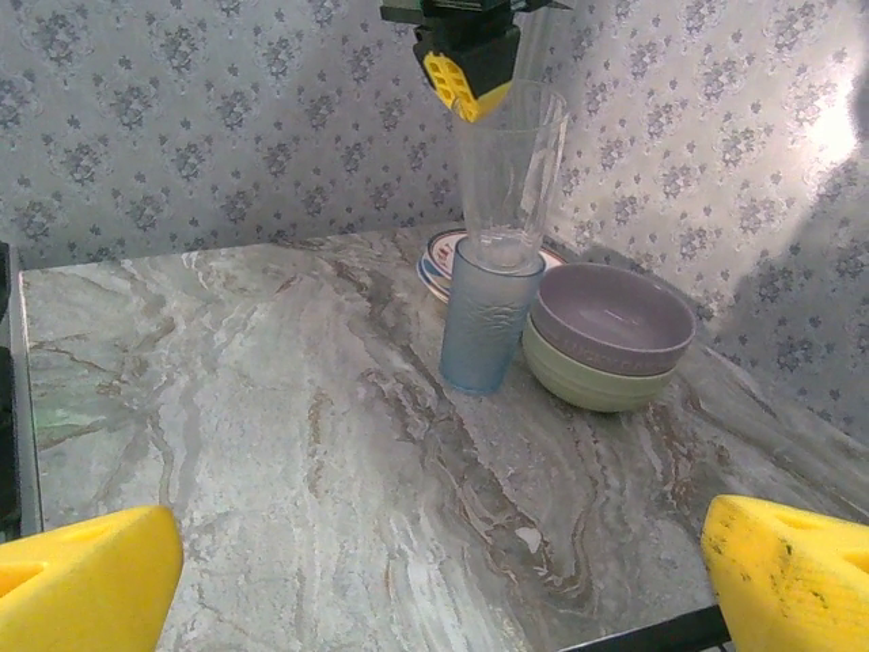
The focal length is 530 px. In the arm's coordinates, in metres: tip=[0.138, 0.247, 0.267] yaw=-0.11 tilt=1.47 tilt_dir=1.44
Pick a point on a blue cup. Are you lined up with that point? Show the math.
Blue cup: at (486, 311)
Going straight down, the gripper lands: below the image
Error right in the image ≈ 0.067 m
Error up in the image ≈ 0.344 m
Image right, in the arm's axes = (cos(yaw), sin(yaw)) = (cos(-0.11), sin(-0.11)) = (0.994, -0.110)
Image up, in the arm's axes = (-sin(yaw), cos(yaw)) = (0.110, 0.994)
Move = error right × image right + error up × image up = 0.067 × (0.994, -0.110) + 0.344 × (0.110, 0.994) = (0.104, 0.335) m
Target = tip + move = (0.138, 0.247) + (0.104, 0.335) = (0.242, 0.582) m
Length of the move = √(0.104² + 0.335²) = 0.351 m
Lined up (within 0.02 m)? 0.351 ≥ 0.02, so no
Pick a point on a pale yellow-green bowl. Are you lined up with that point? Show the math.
Pale yellow-green bowl: at (587, 387)
Going straight down, the gripper lands: below the image
Error right in the image ≈ 0.170 m
Error up in the image ≈ 0.323 m
Image right, in the arm's axes = (cos(yaw), sin(yaw)) = (cos(-0.11), sin(-0.11)) = (0.994, -0.110)
Image up, in the arm's axes = (-sin(yaw), cos(yaw)) = (0.110, 0.994)
Move = error right × image right + error up × image up = 0.170 × (0.994, -0.110) + 0.323 × (0.110, 0.994) = (0.205, 0.302) m
Target = tip + move = (0.138, 0.247) + (0.205, 0.302) = (0.343, 0.549) m
Length of the move = √(0.205² + 0.302²) = 0.365 m
Lined up (within 0.02 m)? 0.365 ≥ 0.02, so no
